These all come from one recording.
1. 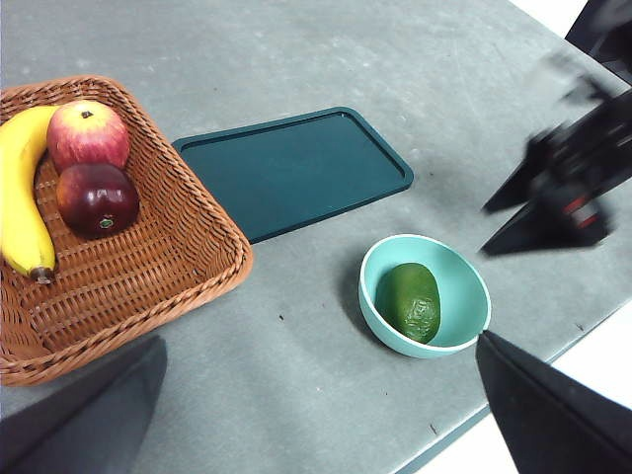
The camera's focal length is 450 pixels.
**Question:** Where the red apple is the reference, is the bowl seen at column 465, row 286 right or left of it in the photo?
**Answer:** right

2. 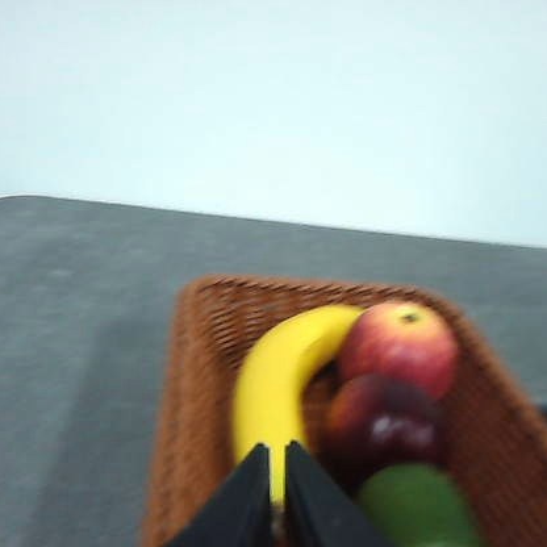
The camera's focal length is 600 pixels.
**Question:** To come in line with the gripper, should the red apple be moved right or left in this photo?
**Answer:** left

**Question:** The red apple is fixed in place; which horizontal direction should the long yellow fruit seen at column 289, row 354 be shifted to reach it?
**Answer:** right

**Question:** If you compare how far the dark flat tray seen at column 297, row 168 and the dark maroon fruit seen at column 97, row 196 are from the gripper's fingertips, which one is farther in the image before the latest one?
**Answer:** dark flat tray

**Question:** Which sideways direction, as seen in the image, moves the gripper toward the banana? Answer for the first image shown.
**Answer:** left

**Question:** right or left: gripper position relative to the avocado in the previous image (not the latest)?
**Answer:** left

